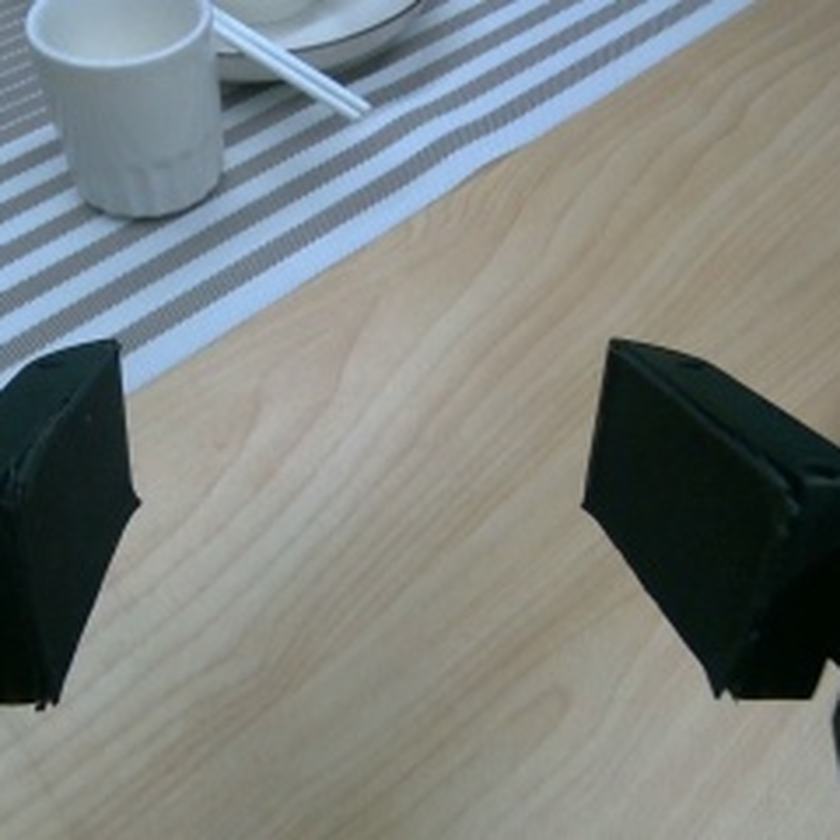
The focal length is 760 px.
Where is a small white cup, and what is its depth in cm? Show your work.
Position in the image: (141, 138)
Edges: (49, 111), (220, 100)
Span in the image = √((220 − 49)² + (111 − 100)²) = 171 px
Actual span ≈ 6.0 cm
Distance from the camera = focal length × actual span ÷ span in the image = 760 × 6.0 ÷ 171 = 26.7 cm
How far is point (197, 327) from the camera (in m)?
0.272
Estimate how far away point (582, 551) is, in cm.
22.3
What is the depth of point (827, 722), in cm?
19.5
